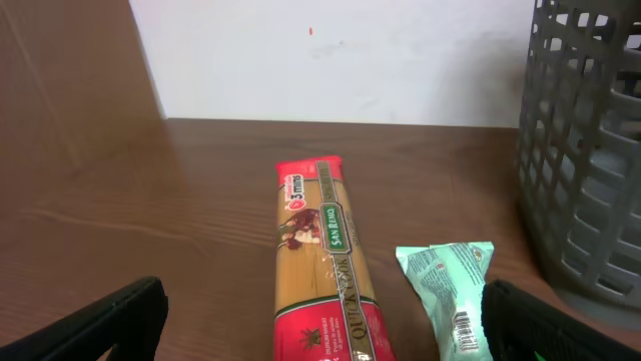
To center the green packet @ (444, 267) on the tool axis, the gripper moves 98 millimeters to the right and 105 millimeters down.
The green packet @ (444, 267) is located 196 millimeters from the end effector's fingertips.
